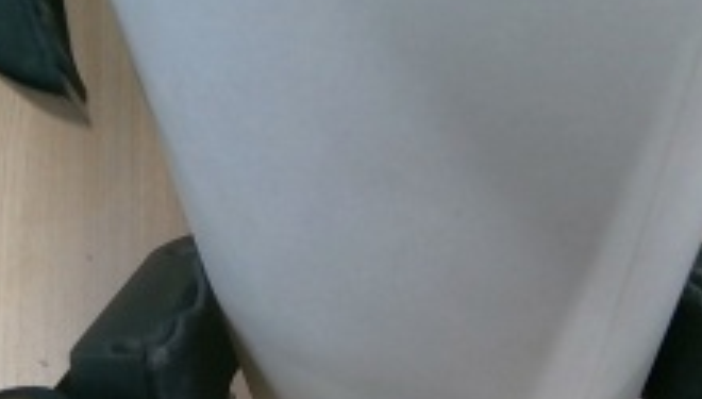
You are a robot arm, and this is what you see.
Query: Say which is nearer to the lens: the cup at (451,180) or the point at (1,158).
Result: Pretty sure it's the cup at (451,180).
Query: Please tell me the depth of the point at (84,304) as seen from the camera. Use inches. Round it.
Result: Estimated at 8 inches.
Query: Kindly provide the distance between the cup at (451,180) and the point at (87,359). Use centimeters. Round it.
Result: Approximately 4 centimeters.
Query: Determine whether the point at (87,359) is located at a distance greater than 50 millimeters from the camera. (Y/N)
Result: Y
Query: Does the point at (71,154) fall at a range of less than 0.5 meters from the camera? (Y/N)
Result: Y
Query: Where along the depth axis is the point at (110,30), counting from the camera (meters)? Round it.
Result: About 0.26 meters from the camera.
